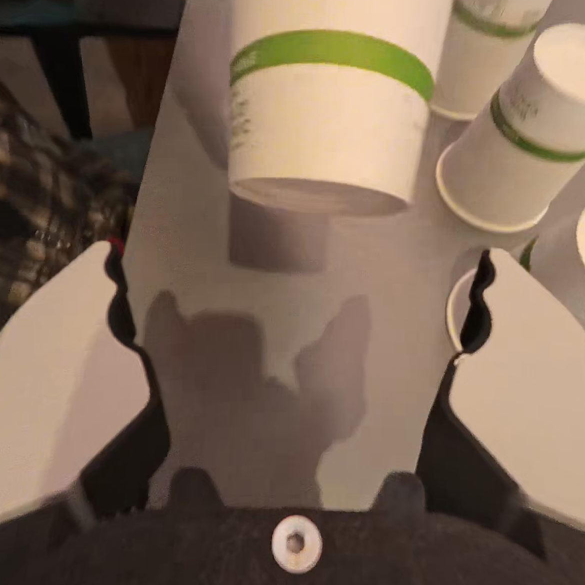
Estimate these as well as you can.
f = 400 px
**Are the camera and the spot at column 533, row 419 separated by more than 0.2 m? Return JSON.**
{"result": false}

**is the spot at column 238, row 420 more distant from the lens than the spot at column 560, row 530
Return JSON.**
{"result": true}

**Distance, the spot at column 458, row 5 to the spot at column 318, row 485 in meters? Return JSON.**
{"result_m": 0.331}

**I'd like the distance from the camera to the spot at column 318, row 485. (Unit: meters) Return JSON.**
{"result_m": 0.233}

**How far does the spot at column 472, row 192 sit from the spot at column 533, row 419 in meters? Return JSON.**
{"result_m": 0.246}

